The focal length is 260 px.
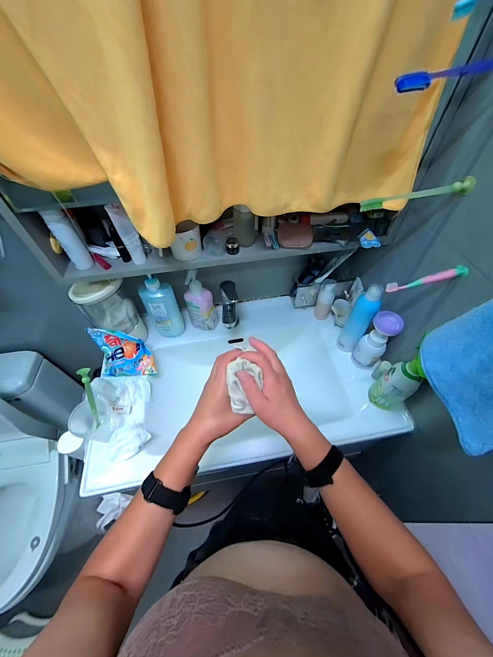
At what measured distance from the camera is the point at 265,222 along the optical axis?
2.021 feet

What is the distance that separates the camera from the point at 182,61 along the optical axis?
12.38 inches

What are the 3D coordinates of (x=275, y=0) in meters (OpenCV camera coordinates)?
(0.033, -0.369, 0.288)

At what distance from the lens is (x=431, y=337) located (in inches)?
14.93

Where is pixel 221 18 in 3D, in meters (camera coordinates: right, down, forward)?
(-0.028, -0.357, 0.295)

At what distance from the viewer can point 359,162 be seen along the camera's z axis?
1.473 feet

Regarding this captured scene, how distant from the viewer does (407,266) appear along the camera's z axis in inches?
23.61

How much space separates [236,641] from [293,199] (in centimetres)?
55.7

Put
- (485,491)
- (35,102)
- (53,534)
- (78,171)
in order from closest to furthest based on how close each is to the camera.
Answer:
1. (35,102)
2. (78,171)
3. (485,491)
4. (53,534)

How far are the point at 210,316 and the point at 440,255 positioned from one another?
1.914 ft

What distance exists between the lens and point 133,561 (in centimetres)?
31.0

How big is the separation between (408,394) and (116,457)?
2.242 ft

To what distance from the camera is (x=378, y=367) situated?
692mm

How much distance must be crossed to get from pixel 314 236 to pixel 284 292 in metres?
0.307

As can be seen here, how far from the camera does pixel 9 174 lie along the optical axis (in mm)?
374

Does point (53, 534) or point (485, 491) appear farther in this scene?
point (53, 534)

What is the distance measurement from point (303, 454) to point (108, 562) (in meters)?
0.270

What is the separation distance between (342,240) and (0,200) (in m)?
0.656

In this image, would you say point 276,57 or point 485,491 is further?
point 485,491

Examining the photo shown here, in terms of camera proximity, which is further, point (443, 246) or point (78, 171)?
point (443, 246)

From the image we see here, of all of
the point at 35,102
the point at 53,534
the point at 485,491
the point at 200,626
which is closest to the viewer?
the point at 200,626

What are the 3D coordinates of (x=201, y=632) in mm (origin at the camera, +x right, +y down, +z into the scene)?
(-36, 244, 206)

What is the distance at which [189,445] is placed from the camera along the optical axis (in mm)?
373
